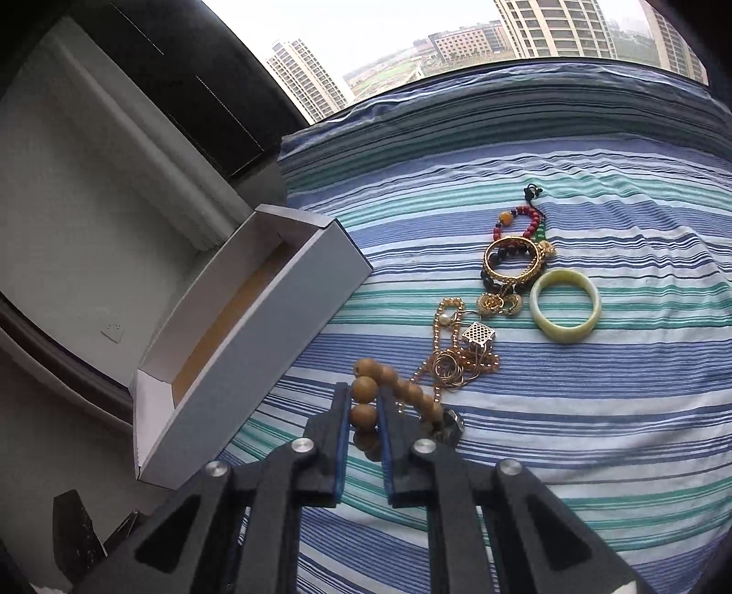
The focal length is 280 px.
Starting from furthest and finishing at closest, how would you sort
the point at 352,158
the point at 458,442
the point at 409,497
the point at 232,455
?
1. the point at 352,158
2. the point at 232,455
3. the point at 458,442
4. the point at 409,497

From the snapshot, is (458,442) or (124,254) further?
(124,254)

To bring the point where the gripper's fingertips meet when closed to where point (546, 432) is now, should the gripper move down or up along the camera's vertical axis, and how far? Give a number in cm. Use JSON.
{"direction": "down", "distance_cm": 5.8}

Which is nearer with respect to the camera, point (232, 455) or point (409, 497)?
point (409, 497)

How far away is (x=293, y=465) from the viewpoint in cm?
6.7

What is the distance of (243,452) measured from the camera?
32.9 centimetres

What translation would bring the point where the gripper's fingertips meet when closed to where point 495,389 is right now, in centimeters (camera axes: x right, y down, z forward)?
(11.7, 2.9, 9.6)

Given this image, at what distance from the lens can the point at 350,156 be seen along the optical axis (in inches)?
22.96

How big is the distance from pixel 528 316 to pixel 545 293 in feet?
0.110

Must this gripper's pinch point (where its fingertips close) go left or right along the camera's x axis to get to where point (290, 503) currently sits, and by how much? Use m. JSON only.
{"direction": "left", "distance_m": 0.018}

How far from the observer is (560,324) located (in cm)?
21.8

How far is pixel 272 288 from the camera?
0.310m

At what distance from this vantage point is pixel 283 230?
50.9 cm

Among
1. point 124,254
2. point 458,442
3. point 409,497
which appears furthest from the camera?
point 124,254

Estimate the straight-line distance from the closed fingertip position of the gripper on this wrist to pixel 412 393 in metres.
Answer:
0.037

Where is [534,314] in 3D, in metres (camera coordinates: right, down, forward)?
(0.163, -0.001, 0.231)

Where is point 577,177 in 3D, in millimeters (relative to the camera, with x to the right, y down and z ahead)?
(315, -204, 284)

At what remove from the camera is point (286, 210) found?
1.406 ft

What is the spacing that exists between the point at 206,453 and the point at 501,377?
0.401 m

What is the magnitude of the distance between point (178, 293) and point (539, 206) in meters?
1.141

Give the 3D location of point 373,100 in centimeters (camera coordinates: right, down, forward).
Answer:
(2.4, -48.4, 49.5)

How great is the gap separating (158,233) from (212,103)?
55.8 cm

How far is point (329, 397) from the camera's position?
12.30 inches

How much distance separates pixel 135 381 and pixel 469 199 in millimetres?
722

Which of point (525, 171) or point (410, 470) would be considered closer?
point (410, 470)

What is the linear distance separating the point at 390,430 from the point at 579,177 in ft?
1.428

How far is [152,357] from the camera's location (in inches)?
19.59
